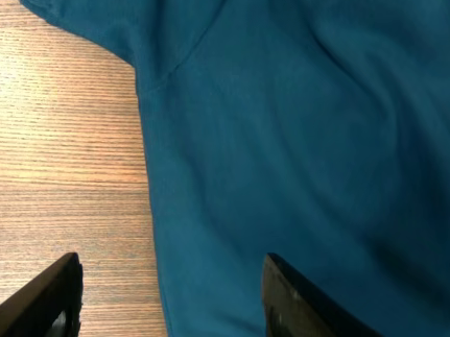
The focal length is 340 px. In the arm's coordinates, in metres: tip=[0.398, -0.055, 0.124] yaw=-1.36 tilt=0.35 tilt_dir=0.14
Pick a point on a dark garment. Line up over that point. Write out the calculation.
Dark garment: at (322, 69)
Where the gripper would land: (168, 178)
Offset right in the image ≈ 0.099 m
Offset up in the image ≈ 0.073 m
Image right, in the arm's axes = (cos(yaw), sin(yaw)) = (cos(-1.36), sin(-1.36)) = (0.209, -0.978)
Image up, in the arm's axes = (-sin(yaw), cos(yaw)) = (0.978, 0.209)
Move = offset right × image right + offset up × image up = 0.099 × (0.209, -0.978) + 0.073 × (0.978, 0.209) = (0.092, -0.082) m
Goal = tip + move = (0.398, -0.055) + (0.092, -0.082) = (0.490, -0.137) m
Length of the move = √(0.092² + (-0.082)²) = 0.123 m
Lined up before moving (within 0.02 m)? 0.123 ≥ 0.02, so no
